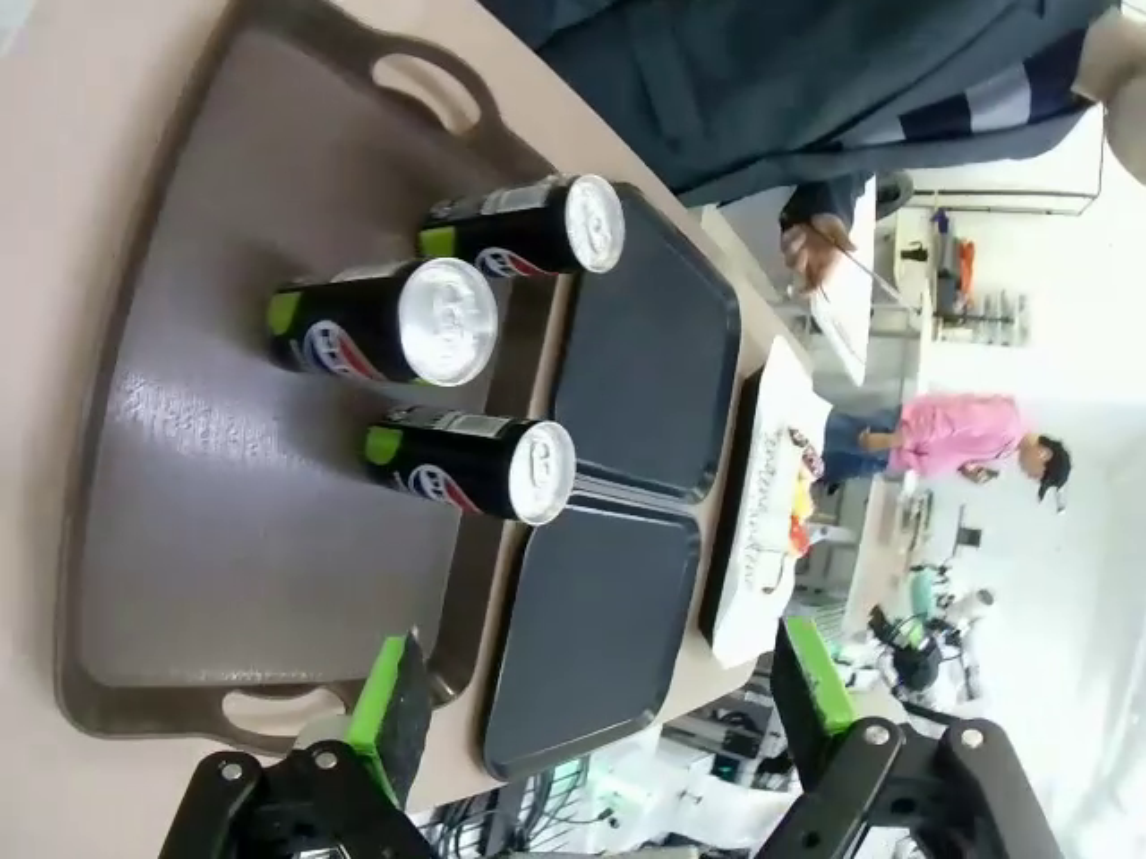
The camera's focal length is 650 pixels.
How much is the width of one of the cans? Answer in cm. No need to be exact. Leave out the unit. 5
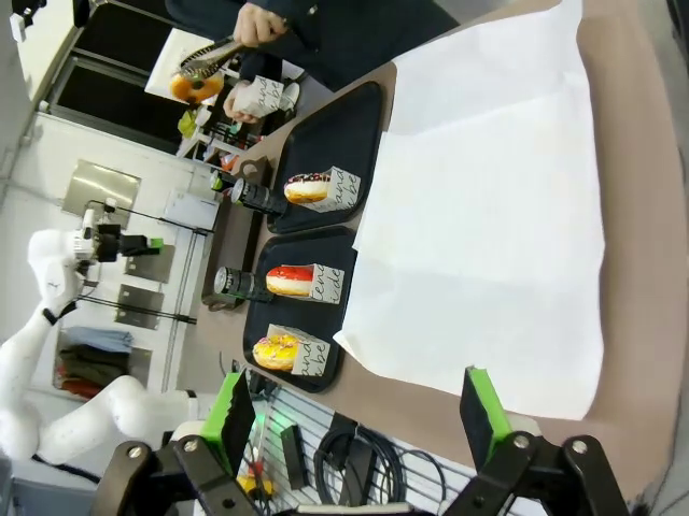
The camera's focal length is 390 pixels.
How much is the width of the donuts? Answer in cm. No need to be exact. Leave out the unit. 4
